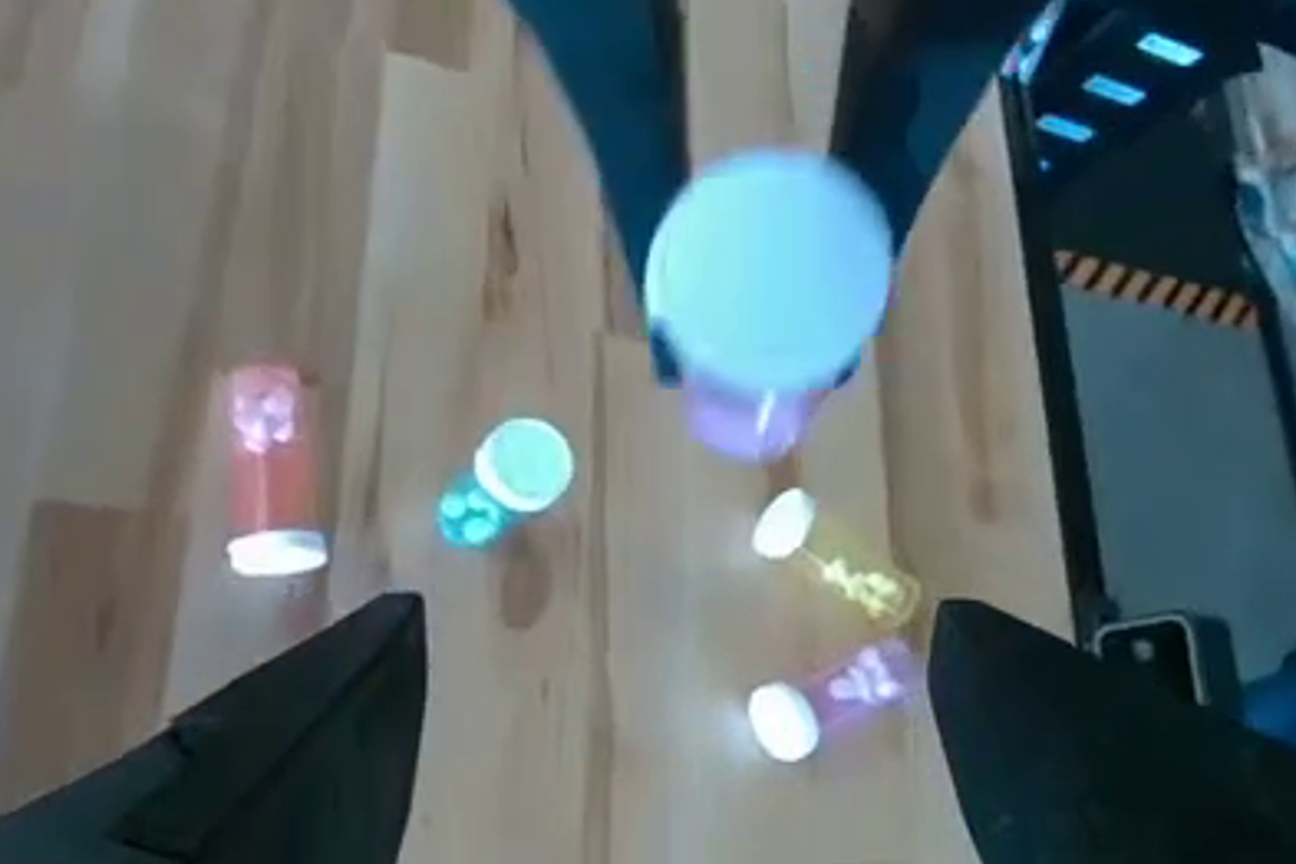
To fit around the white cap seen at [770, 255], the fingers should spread 2.7cm.
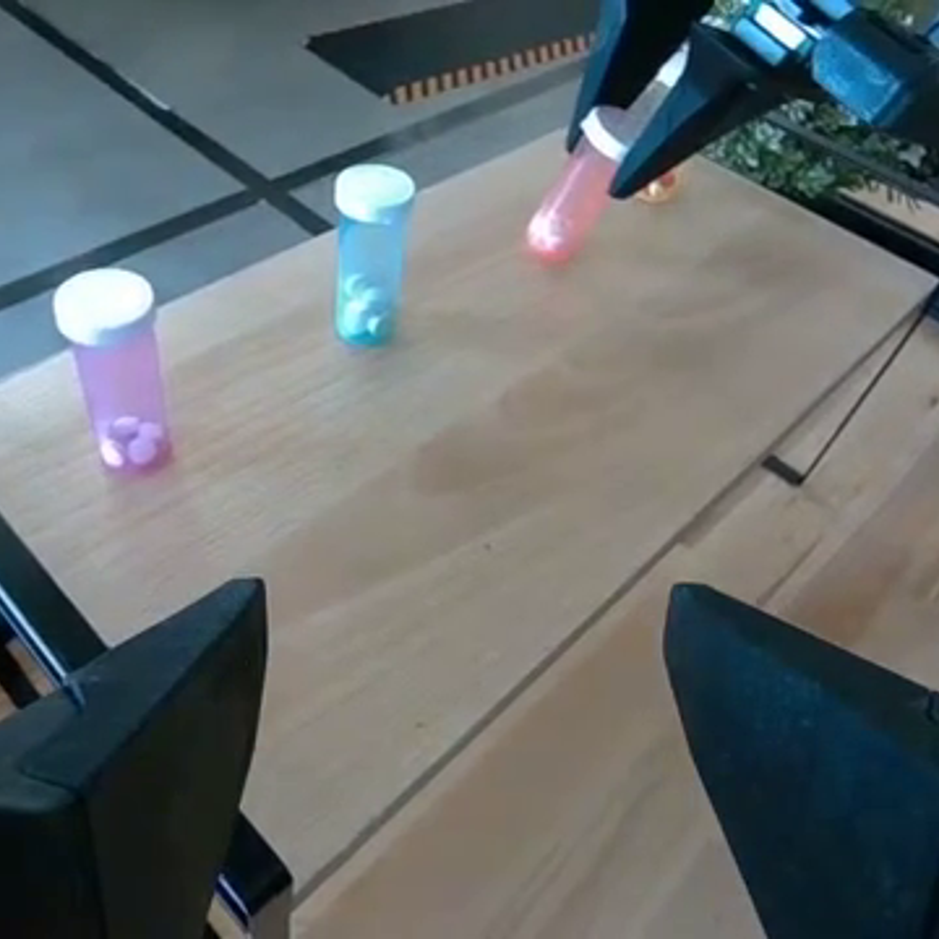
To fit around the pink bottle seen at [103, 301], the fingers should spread 2.2cm.
